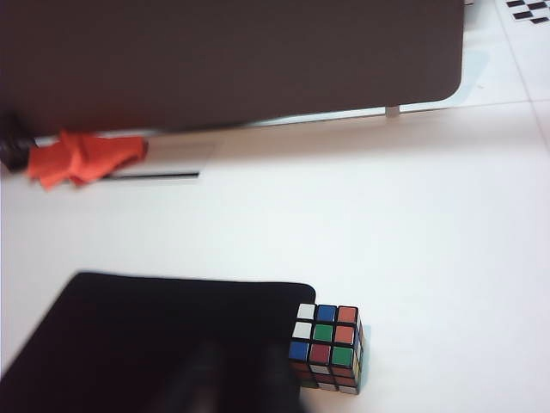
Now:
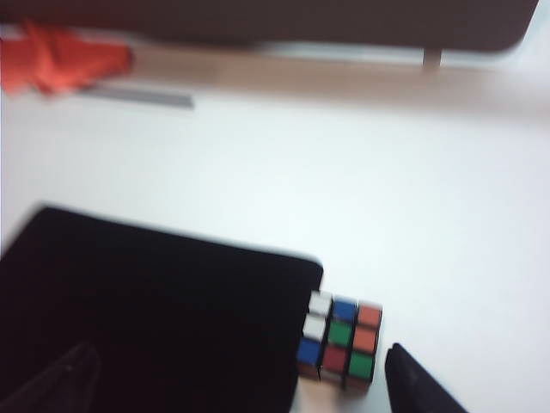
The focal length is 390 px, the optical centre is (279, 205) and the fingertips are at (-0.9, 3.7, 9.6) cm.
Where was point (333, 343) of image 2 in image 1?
[318, 341]
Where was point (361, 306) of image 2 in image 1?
[340, 309]
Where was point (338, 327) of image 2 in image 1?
[322, 328]
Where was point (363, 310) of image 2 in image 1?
[341, 311]
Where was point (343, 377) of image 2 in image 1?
[329, 368]
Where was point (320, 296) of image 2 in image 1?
[306, 307]
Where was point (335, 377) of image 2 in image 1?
[323, 369]
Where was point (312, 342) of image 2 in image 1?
[301, 342]
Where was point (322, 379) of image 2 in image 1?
[318, 381]
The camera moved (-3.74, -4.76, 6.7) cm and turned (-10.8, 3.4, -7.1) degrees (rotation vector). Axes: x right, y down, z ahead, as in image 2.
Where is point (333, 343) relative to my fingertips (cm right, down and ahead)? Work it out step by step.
In image 1: (318, 341)
Lens distortion: small
Without the rotation = (318, 341) rotated by (10.8, -3.4, 7.1) degrees = (282, 265)
Parallax in y = 265 − 343 = -78 px
Pixels from centre = 265 − 205 = 60 px
Depth = (focal length × move down − pixels from centre × move ahead) ÷ parallax = (390 × (-4.76) − 60 × 6.7) ÷ (-78) = (-1856.4 − 402) ÷ (-78) = -2258.4 ÷ (-78) = 29.0 cm
Right of the camera = (x − centre x) × depth ÷ focal length = (333 − 279) × 29.0 ÷ 390 = 4.0 cm
Down from the camera = (y − centre y) × depth ÷ focal length = (343 − 205) × 29.0 ÷ 390 = 10.3 cm
From the fingertips = (right, down, depth) − fingertips = (4.0, 10.3, 29.0) − (-0.9, 3.7, 9.6) = (4.9, 6.6, 19.4) cm
Between the fingers? no
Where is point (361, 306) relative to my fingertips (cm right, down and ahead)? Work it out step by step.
In image 1: (340, 309)
Lens distortion: small
Without the rotation = (340, 309) rotated by (10.8, -3.4, 7.1) degrees = (307, 238)
Parallax in y = 238 − 306 = -68 px
Pixels from centre = 238 − 205 = 33 px
Depth = (focal length × move down − pixels from centre × move ahead) ÷ parallax = (390 × (-4.76) − 33 × 6.7) ÷ (-68) = (-1856.4 − 221.1) ÷ (-68) = -2077.5 ÷ (-68) = 30.6 cm
Right of the camera = (x − centre x) × depth ÷ focal length = (361 − 279) × 30.6 ÷ 390 = 6.4 cm
Down from the camera = (y − centre y) × depth ÷ focal length = (306 − 205) × 30.6 ÷ 390 = 7.9 cm
From the fingertips = (right, down, depth) − fingertips = (6.4, 7.9, 30.6) − (-0.9, 3.7, 9.6) = (7.3, 4.2, 21.0) cm
Between the fingers? no
